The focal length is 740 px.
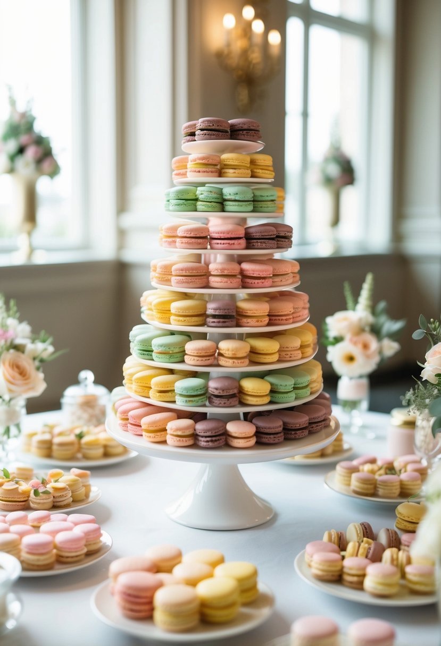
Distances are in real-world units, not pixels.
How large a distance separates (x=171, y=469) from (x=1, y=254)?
2253mm

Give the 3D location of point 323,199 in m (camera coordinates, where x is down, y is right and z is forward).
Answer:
(-0.85, 0.71, 5.10)

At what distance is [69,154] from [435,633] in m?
3.38

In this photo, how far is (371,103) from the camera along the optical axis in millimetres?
5402

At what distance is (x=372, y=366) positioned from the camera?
2018 millimetres

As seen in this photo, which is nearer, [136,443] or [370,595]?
[370,595]

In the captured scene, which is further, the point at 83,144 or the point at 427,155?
the point at 427,155

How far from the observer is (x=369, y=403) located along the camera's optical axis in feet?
14.8

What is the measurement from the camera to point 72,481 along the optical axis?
4.61 ft

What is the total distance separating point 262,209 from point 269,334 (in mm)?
238

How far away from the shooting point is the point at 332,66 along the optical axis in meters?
5.14

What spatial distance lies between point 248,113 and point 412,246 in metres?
2.00

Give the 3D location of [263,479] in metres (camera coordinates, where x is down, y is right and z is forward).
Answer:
(0.34, 0.09, 1.60)

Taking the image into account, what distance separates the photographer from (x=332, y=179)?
4945mm

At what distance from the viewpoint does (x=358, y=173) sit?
5.48 metres

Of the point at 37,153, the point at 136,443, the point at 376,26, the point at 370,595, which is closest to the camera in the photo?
the point at 370,595

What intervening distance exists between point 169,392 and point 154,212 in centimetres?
250

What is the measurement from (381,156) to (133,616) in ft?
16.0

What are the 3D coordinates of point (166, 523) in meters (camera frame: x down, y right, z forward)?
(0.36, -0.10, 1.34)

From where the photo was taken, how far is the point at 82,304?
3764 millimetres

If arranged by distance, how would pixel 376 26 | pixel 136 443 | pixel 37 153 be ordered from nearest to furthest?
pixel 136 443 < pixel 37 153 < pixel 376 26

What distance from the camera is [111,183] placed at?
3828 mm
